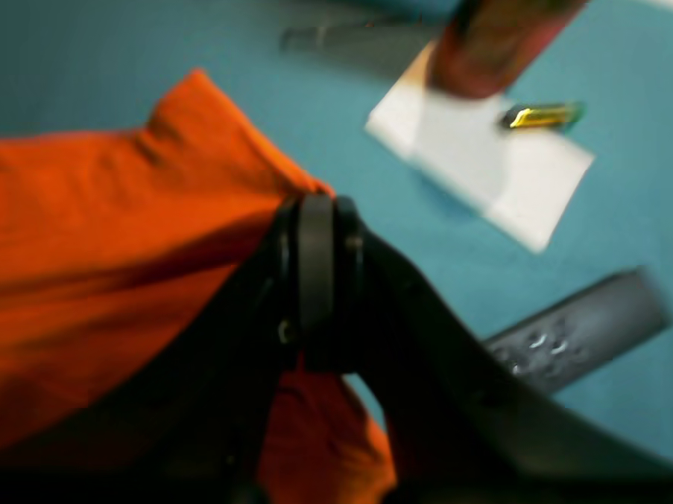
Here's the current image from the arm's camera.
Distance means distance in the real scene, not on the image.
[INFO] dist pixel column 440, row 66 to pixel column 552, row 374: 0.200 meters
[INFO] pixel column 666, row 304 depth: 0.266 meters
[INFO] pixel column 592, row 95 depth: 0.299 meters
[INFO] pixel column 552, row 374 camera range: 0.226 meters
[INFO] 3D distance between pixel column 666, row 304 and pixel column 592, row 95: 0.154 meters
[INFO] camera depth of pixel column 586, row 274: 0.263 meters
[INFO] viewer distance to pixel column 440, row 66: 0.267 meters
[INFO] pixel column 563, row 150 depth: 0.282 meters
